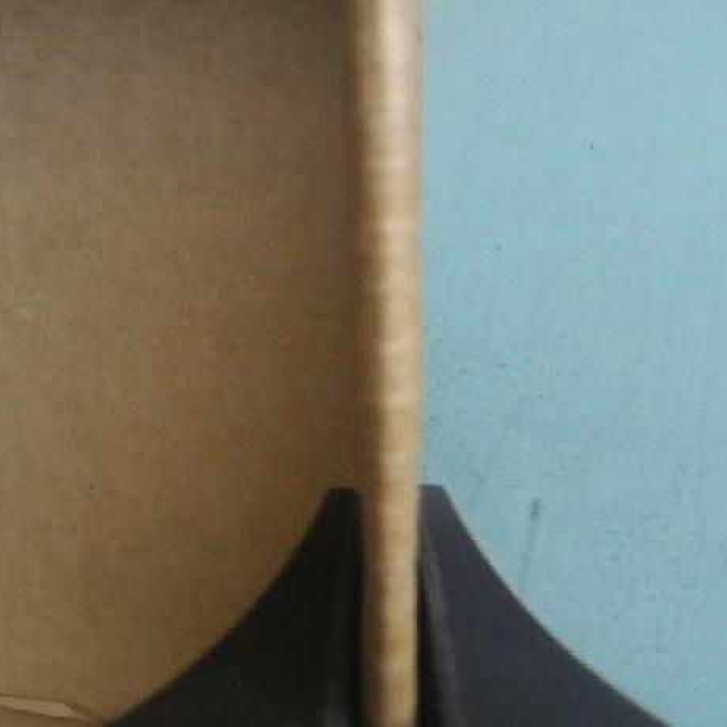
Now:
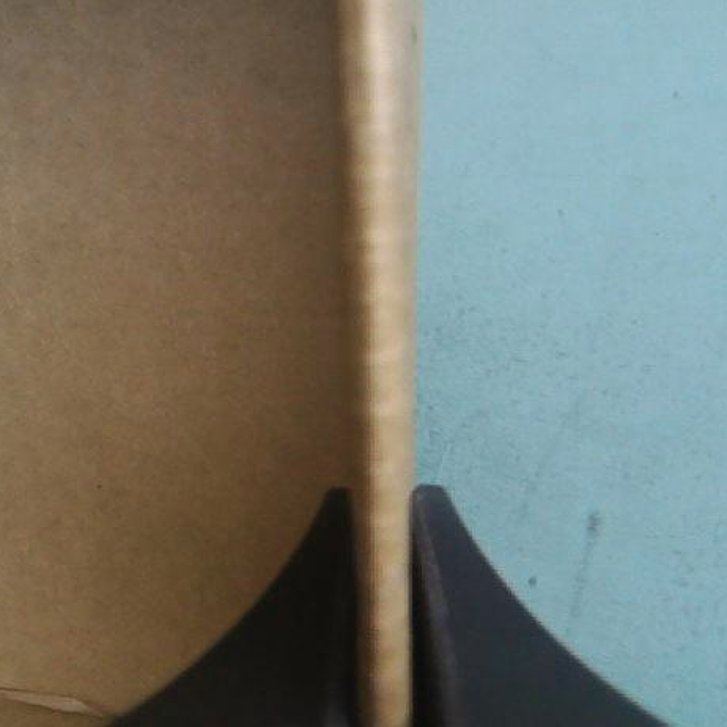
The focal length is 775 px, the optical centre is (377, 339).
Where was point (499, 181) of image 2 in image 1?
[444, 222]
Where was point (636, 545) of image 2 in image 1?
[574, 526]
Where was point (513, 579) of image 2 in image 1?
hidden
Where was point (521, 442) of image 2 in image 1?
[471, 442]
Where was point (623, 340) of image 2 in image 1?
[556, 351]
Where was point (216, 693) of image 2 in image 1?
on the gripper
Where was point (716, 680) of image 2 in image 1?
[650, 643]
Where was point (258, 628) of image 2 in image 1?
on the gripper
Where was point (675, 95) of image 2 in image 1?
[591, 145]
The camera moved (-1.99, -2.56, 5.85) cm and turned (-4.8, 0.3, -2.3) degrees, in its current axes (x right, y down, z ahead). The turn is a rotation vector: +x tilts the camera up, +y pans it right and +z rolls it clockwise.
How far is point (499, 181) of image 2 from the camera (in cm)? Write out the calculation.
Match in image 1: (444, 222)
Lens distortion: small
Without the rotation = (444, 222) rotated by (4.8, -0.3, 2.3) degrees = (447, 157)
Parallax in x = 447 − 499 = -52 px
Pixels from centre = 447 − 377 = 70 px
Depth = (focal length × move right − pixels from centre × move ahead) / parallax = (775 × (-1.99) − 70 × 5.85) / (-52) = (-1542.25 − 409.5) / (-52) = -1951.75 / (-52) = 37.5 cm
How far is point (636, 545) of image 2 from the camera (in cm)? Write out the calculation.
Match in image 1: (574, 526)
Lens distortion: small
Without the rotation = (574, 526) rotated by (4.8, -0.3, 2.3) degrees = (560, 466)
Parallax in y = 466 − 545 = -79 px
Pixels from centre = 466 − 339 = 127 px
Depth = (focal length × move down − pixels from centre × move ahead) / parallax = (775 × (-2.56) − 127 × 5.85) / (-79) = (-1984 − 742.95) / (-79) = -2726.95 / (-79) = 34.5 cm
